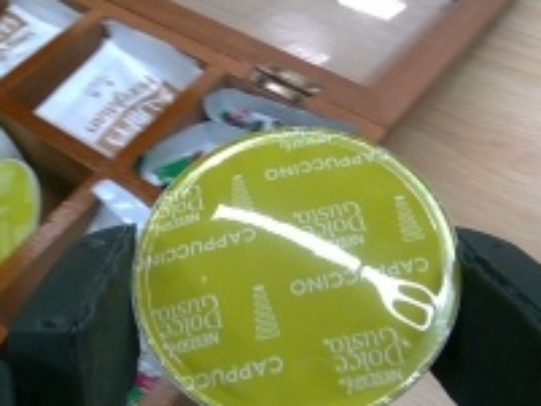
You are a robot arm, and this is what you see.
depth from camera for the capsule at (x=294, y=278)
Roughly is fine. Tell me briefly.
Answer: Around 8 centimetres.
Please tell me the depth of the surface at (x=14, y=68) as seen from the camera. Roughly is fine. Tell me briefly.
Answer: Somewhere near 22 centimetres.
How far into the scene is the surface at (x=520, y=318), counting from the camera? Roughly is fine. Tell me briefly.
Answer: Roughly 7 centimetres from the viewpoint.
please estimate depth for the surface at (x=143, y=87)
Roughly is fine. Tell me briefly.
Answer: Looks like 24 centimetres.
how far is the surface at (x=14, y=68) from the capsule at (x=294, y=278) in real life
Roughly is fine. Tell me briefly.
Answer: Somewhere around 18 centimetres.
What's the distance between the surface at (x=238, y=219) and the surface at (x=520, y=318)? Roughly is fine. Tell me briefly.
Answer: That's roughly 4 centimetres.
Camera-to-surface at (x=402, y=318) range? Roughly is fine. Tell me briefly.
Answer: Looks like 8 centimetres.
